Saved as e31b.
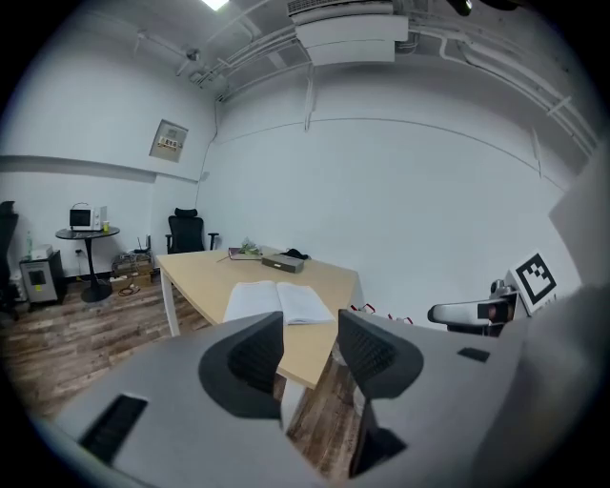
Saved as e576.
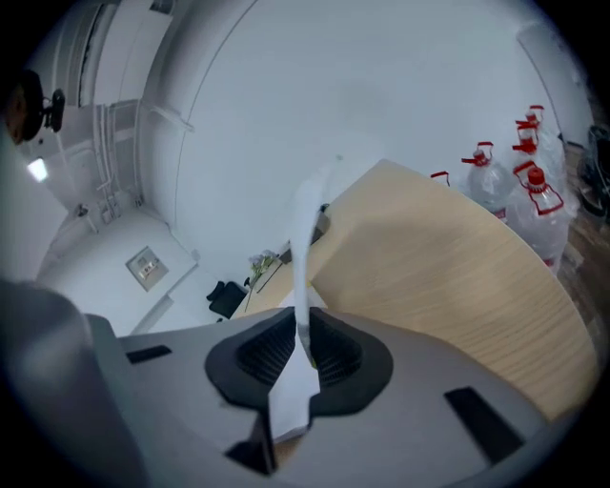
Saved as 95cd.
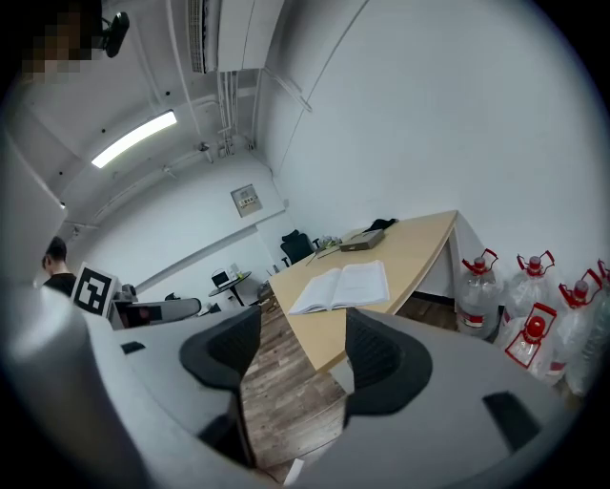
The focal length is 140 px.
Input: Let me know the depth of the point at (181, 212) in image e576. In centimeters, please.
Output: About 151.3 centimeters.
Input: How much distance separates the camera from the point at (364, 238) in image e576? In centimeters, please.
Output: Maybe 28.1 centimeters.
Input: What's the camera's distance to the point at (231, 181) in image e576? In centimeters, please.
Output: The point at (231, 181) in image e576 sits about 103.9 centimeters away.
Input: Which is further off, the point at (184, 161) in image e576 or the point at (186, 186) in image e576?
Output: The point at (186, 186) in image e576, I'd say.
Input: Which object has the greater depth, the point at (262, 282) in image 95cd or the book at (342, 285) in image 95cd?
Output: My answer is the point at (262, 282) in image 95cd.
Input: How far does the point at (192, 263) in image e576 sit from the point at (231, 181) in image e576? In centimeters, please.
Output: Estimated: 169.8 centimeters.
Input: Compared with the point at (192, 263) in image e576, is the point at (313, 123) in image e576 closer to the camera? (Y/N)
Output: Y
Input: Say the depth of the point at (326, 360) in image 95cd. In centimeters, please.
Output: Its depth is about 25.7 centimeters.
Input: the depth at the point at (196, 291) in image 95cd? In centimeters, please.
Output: About 222.9 centimeters from the camera.
